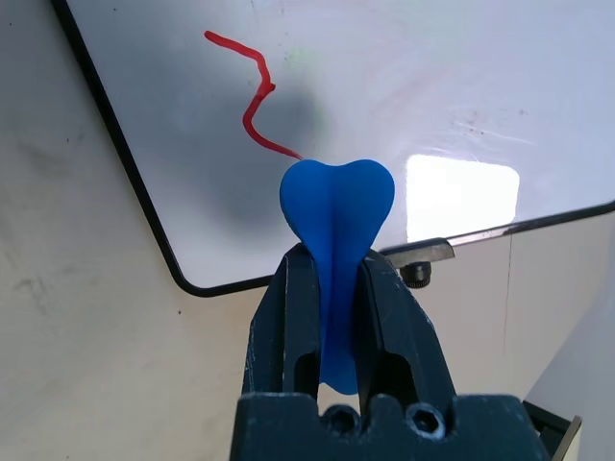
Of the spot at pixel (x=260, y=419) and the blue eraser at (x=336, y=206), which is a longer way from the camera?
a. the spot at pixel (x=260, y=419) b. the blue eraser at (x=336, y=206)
b
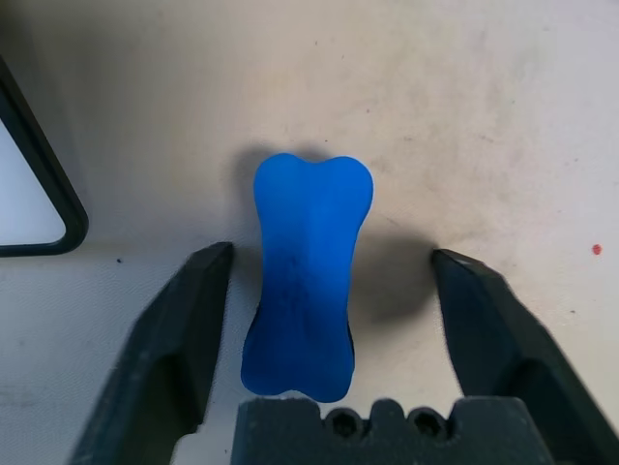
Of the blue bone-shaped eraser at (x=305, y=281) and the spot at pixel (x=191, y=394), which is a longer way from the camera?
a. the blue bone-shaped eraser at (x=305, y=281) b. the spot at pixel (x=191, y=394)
a
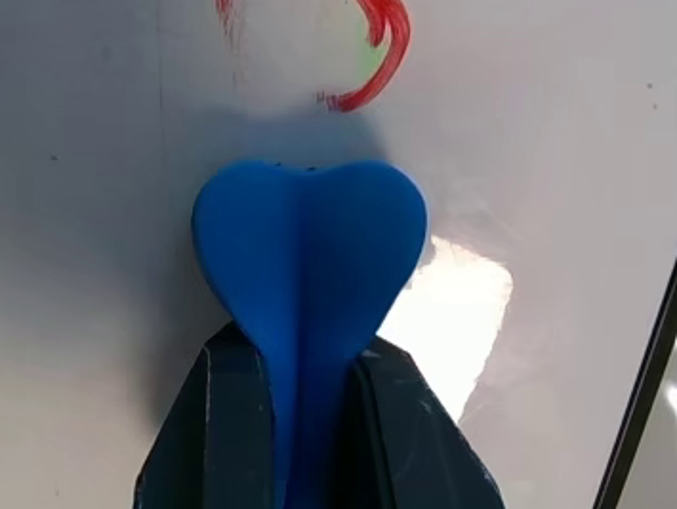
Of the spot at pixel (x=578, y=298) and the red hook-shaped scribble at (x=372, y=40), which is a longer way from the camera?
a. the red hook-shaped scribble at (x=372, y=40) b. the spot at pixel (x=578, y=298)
b
